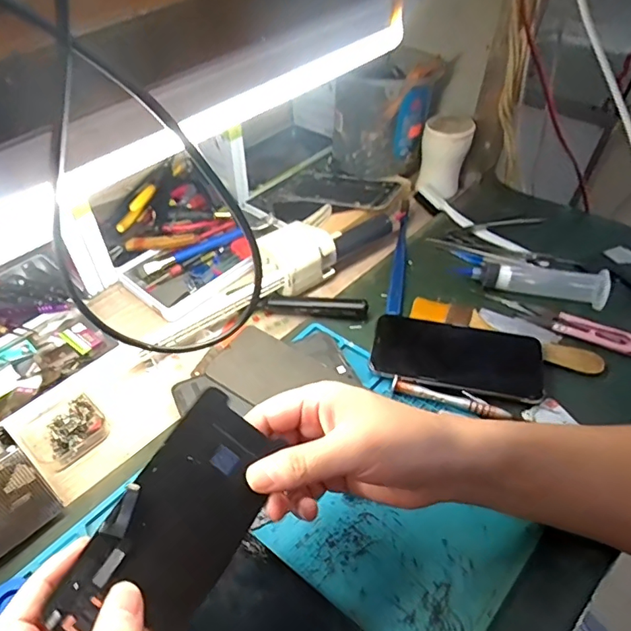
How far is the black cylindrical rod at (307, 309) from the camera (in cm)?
48.3
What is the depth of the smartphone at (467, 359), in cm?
43.1
